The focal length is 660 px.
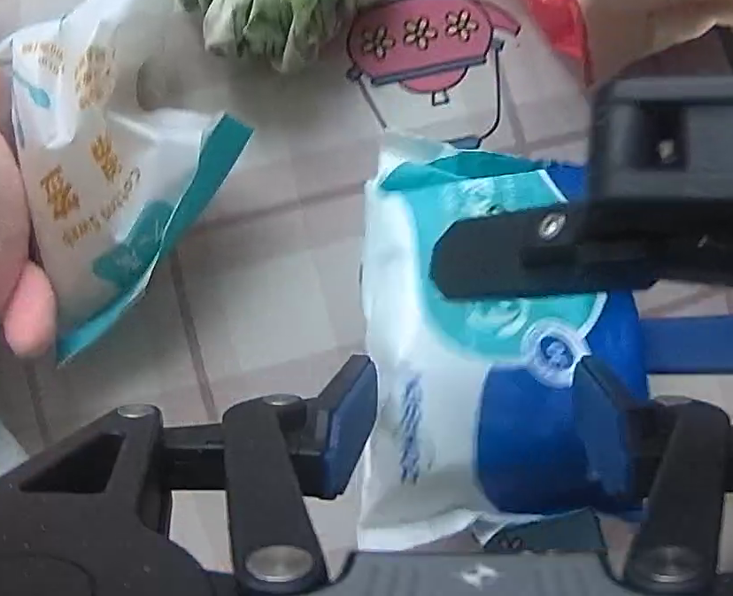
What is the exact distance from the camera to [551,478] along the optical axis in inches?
4.98

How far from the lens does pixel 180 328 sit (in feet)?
0.827

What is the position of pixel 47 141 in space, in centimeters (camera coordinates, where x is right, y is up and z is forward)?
(-11.3, 5.0, 20.8)

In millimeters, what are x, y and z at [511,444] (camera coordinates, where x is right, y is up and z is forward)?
(28, -29, 126)

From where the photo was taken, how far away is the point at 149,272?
0.749 ft

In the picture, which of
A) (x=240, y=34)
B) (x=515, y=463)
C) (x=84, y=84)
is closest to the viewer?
(x=515, y=463)

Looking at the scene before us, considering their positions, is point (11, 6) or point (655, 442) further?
point (11, 6)

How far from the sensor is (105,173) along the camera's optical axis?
8.44 inches

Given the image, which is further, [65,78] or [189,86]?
[189,86]

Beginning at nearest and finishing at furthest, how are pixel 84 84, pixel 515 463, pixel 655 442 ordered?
pixel 655 442
pixel 515 463
pixel 84 84

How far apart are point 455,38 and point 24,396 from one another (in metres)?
0.235

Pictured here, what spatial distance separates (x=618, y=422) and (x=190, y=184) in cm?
17.0

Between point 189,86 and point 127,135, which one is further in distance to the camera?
point 189,86

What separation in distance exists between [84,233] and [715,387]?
0.845 feet

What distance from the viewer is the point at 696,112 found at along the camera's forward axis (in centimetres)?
5.8

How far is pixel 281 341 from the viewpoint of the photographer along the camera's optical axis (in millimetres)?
253

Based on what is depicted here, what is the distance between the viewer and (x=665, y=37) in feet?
0.782

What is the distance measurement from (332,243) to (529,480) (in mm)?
148

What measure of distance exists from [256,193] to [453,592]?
213 mm

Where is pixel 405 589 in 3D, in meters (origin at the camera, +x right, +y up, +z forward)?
(0.003, -0.029, 0.062)

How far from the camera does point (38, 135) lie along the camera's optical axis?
0.688 feet

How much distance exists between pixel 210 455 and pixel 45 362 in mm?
185

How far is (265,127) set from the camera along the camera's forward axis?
10.13 inches
